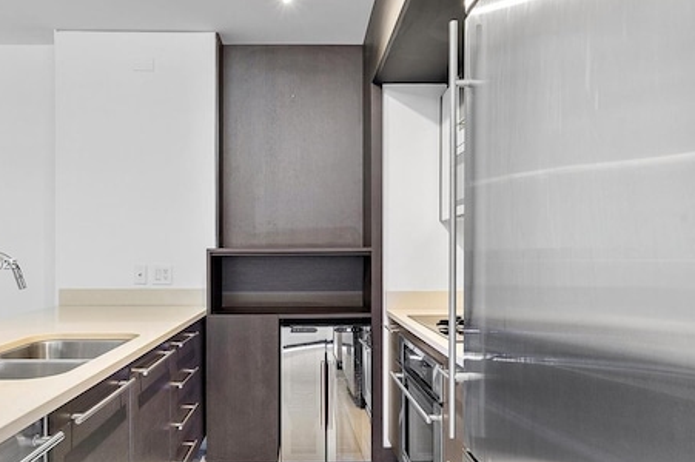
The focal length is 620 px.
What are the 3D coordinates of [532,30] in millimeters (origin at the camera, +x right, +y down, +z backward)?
(240, -262, -836)

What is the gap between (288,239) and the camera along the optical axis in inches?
147

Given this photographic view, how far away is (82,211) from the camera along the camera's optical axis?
3395 mm

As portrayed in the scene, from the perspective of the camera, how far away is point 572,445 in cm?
71

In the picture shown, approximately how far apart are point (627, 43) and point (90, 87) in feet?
11.0

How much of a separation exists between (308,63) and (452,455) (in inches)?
104

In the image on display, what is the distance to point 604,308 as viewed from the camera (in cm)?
64

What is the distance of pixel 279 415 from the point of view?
10.5ft

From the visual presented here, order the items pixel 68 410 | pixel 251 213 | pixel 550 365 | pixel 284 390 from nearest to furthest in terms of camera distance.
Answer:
1. pixel 550 365
2. pixel 68 410
3. pixel 284 390
4. pixel 251 213

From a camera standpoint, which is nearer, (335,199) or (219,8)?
(219,8)

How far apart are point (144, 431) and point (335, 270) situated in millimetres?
1941

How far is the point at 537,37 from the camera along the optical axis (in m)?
0.82

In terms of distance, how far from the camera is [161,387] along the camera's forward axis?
222 cm

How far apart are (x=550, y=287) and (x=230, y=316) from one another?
2.62 meters

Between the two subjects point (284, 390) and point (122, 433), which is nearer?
point (122, 433)

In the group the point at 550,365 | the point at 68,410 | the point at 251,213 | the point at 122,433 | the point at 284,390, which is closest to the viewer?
the point at 550,365

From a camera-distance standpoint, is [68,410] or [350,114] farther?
[350,114]

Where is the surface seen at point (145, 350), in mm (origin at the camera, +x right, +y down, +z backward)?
(-654, 386, -1943)

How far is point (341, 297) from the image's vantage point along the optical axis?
3.75m

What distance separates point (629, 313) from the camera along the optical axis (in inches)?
23.2

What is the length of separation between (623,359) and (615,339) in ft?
0.07

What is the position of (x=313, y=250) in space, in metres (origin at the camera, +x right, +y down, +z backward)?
(-0.19, 0.11, -3.38)

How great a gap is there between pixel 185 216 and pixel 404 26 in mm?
1647
